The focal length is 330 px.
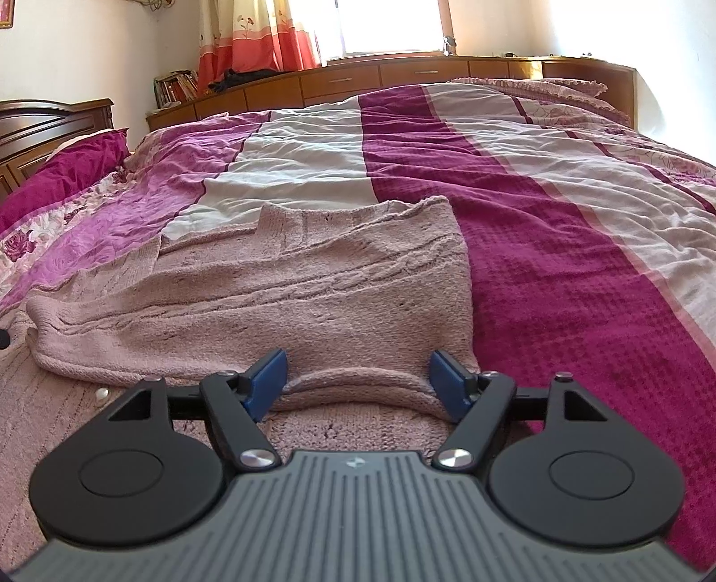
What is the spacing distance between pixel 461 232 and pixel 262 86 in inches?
88.85

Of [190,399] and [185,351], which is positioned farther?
[185,351]

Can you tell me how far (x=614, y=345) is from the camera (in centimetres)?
13.1

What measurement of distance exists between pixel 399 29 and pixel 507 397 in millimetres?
2983

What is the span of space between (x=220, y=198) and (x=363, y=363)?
0.422 metres

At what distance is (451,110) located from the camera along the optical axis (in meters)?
0.735

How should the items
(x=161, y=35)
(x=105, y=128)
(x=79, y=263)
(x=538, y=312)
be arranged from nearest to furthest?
(x=538, y=312) → (x=79, y=263) → (x=105, y=128) → (x=161, y=35)

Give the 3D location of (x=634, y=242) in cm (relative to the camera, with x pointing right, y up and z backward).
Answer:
(22.2, 3.0, -19.8)

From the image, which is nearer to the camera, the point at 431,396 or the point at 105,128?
the point at 431,396

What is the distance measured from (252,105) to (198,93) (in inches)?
20.66

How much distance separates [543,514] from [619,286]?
0.190 metres

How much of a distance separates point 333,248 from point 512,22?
3.157 metres

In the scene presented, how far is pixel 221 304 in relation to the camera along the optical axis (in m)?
0.209

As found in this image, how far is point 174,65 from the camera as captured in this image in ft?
6.683

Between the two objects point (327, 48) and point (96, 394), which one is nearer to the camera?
point (96, 394)

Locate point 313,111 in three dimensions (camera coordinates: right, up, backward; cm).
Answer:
(-13.7, 52.7, -94.6)

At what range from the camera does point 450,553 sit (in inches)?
1.33

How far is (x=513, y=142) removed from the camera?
48.7 cm

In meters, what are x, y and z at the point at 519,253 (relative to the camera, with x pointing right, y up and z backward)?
(0.113, 0.018, -0.214)

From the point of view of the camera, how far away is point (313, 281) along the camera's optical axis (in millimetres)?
221

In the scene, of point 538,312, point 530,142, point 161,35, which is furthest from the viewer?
point 161,35

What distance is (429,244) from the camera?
225mm

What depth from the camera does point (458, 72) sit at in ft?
6.407
